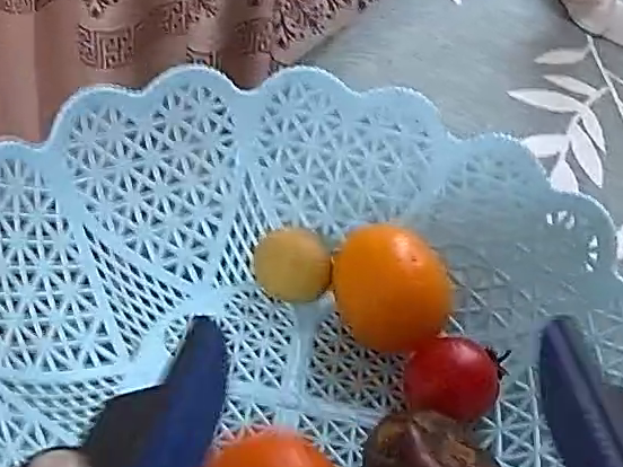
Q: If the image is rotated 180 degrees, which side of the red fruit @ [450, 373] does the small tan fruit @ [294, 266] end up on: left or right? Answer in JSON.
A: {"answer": "right"}
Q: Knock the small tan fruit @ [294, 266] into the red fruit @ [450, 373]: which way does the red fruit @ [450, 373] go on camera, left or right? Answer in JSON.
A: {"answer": "right"}
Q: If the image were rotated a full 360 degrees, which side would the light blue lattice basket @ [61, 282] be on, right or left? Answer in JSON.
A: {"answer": "left"}
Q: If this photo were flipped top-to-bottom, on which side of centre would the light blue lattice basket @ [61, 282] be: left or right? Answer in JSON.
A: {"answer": "left"}
